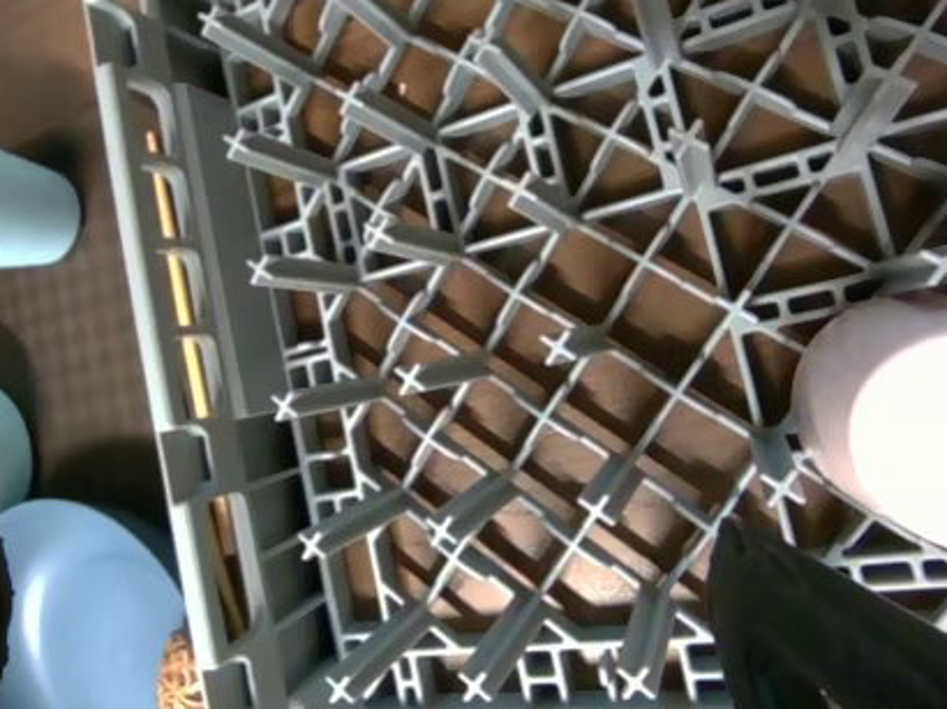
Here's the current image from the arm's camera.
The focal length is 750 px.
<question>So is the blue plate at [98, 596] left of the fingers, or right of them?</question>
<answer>Left.</answer>
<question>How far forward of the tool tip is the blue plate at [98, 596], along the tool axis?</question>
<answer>10.3 in.</answer>
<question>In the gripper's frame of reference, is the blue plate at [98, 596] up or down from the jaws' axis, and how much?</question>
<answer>10.5 in down.</answer>
